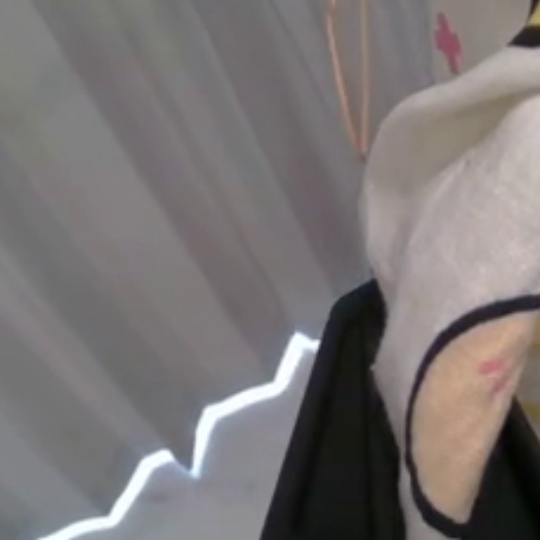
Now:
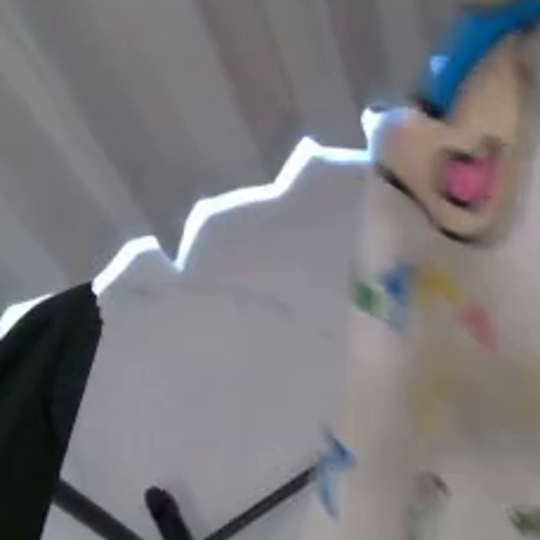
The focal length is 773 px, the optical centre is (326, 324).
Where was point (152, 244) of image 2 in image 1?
[166, 456]
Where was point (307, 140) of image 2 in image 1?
[298, 336]
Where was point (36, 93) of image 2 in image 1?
[46, 340]
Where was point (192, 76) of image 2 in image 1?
[183, 300]
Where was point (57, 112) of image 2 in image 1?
[66, 353]
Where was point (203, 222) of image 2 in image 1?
[213, 427]
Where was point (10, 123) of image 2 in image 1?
[25, 371]
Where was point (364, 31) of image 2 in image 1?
[331, 235]
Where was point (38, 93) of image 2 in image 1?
[48, 340]
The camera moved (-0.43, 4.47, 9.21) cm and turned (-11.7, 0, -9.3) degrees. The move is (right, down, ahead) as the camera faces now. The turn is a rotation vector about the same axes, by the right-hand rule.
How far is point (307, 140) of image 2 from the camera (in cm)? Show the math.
In image 1: (298, 336)
Lens distortion: small
With the camera's turn undone = (298, 336) rotated by (11.7, 0, 9.3) degrees = (309, 172)
Parallax in y = 172 − 140 = 32 px
Pixels from centre = 172 − 324 = -152 px
Depth = (focal length × move down − pixels from centre × move ahead) ÷ parallax = (773 × 4.47 − (-152) × 9.21) ÷ 32 = (3455.31 − (-1399.92)) ÷ 32 = 4855.23 ÷ 32 = 151.7 cm
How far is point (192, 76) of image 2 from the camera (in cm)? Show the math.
In image 1: (183, 300)
Lens distortion: small
With the camera's turn undone = (183, 300) rotated by (11.7, 0, 9.3) degrees = (198, 116)
Parallax in y = 116 − 76 = 40 px
Pixels from centre = 116 − 324 = -208 px
Depth = (focal length × move down − pixels from centre × move ahead) ÷ parallax = (773 × 4.47 − (-208) × 9.21) ÷ 40 = (3455.31 − (-1915.68)) ÷ 40 = 5370.99 ÷ 40 = 134.3 cm
